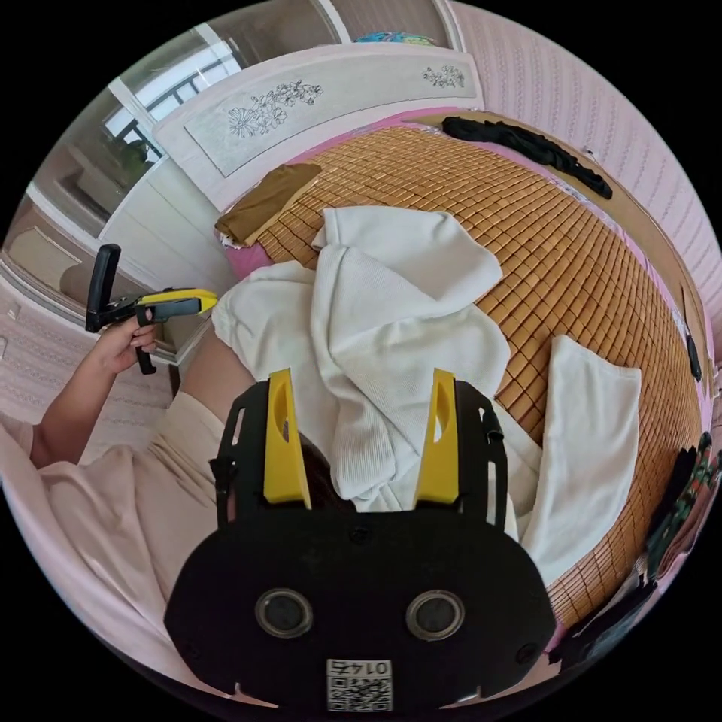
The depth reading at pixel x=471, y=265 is 24.7 centimeters.
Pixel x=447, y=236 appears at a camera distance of 27.6 centimeters.
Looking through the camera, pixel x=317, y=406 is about 26.0 centimeters away.
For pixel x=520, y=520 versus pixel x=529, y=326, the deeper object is pixel x=529, y=326.
